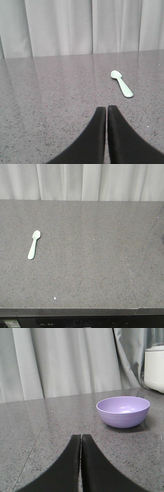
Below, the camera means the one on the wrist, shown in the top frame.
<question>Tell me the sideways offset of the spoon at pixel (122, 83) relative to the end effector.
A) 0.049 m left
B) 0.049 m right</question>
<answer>B</answer>
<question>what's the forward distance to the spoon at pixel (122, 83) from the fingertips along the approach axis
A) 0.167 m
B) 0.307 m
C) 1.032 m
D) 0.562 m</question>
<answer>B</answer>
